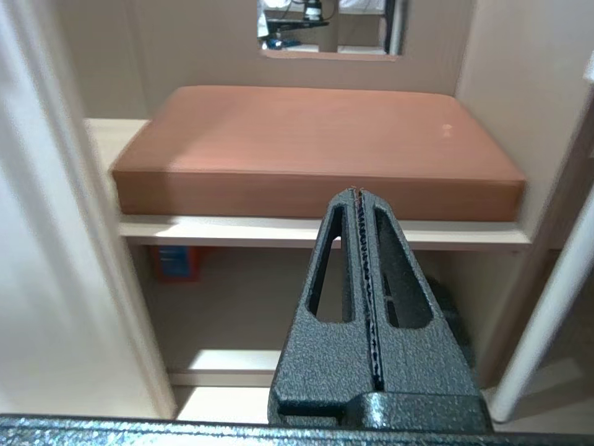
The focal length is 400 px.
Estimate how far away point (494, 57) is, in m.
0.799
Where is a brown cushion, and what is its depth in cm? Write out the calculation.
Location: (245, 150)
Endpoints: (125, 149), (507, 156)
Span in pixels = sqrt((507 - 125)^2 + (156 - 149)^2) = 382 px
Actual span ≈ 67.5 cm
Depth = focal length * actual span / span in pixels = 400 * 67.5 / 382 = 70.7 cm
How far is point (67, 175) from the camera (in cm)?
47.3
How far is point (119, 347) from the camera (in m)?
0.645
